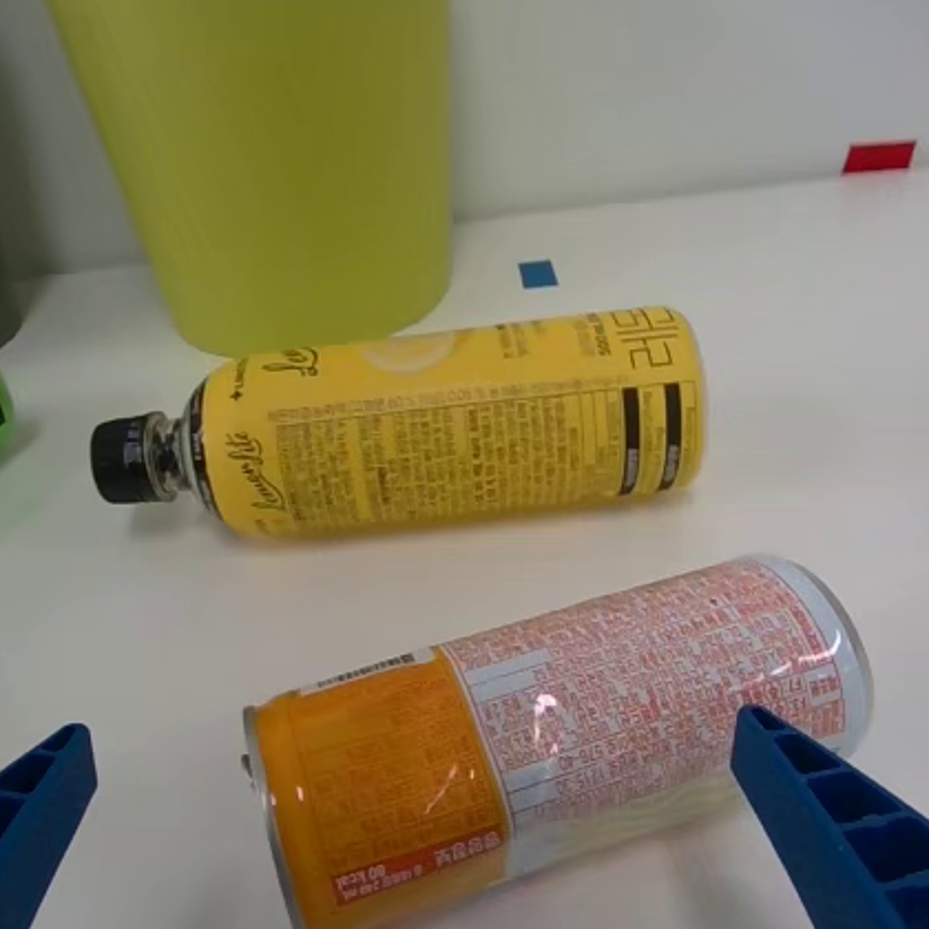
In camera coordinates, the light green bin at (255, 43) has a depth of 34 centimeters.
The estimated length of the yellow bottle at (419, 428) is 20 centimeters.
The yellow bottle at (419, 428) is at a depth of 28 centimeters.
